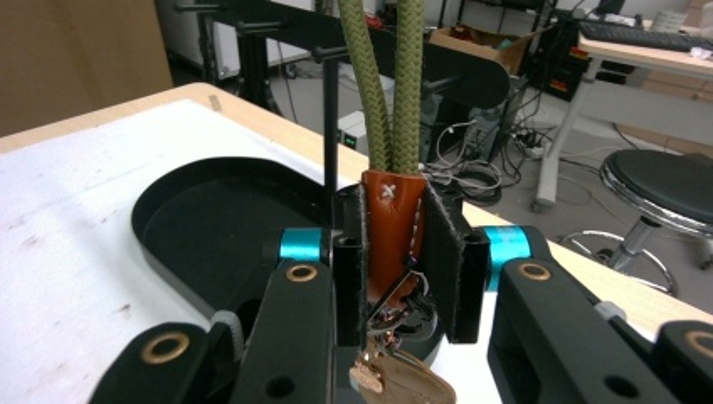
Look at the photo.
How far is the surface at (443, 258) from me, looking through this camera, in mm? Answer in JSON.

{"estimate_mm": 77}

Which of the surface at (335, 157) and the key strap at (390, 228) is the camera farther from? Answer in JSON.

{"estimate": "surface at (335, 157)"}

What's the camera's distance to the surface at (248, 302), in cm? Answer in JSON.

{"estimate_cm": 6.6}

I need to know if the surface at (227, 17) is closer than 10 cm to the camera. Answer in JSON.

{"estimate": false}

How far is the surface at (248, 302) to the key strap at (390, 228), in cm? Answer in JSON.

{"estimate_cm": 3.5}

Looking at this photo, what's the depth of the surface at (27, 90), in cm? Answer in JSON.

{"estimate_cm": 137.4}

